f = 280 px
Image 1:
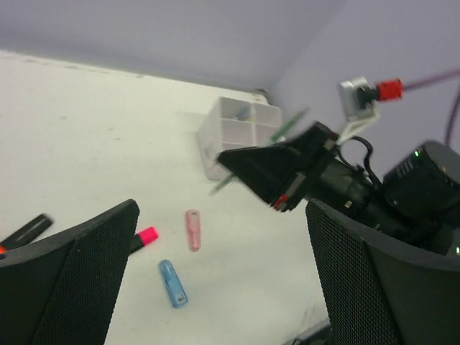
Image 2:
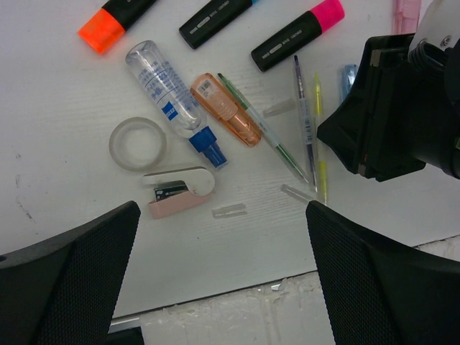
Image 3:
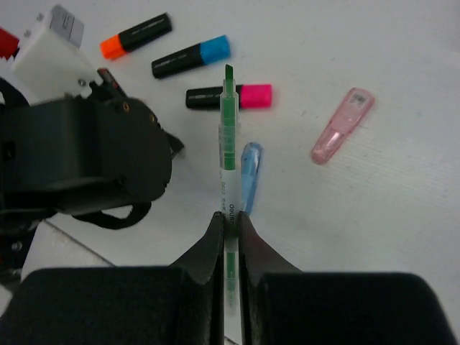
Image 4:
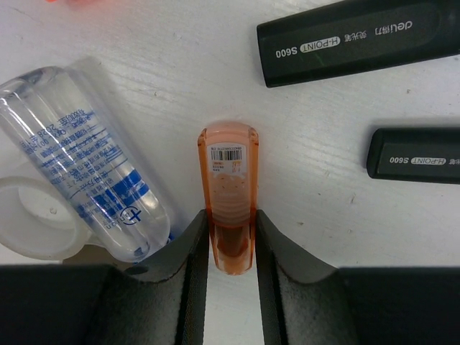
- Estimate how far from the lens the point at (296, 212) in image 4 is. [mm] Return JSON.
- {"estimate_mm": 149}
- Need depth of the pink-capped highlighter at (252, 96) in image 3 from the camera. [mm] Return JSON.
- {"estimate_mm": 313}
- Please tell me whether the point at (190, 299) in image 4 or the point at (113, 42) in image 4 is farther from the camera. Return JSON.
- {"estimate": "point at (113, 42) in image 4"}
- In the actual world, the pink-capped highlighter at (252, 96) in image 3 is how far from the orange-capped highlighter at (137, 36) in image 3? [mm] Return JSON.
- {"estimate_mm": 184}
